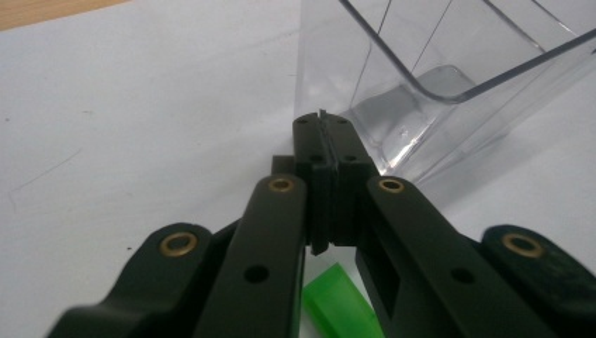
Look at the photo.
Query: Please give distance of the spot at pixel (37, 145) from the spot at pixel (536, 186). (in cm)
Result: 28
Query: the spot at pixel (137, 37) or the spot at pixel (536, 186) nearer to camera
Result: spot at pixel (536, 186)
Query: What's the z-distance of the spot at pixel (37, 145) from the camera, in cm?
Result: 16
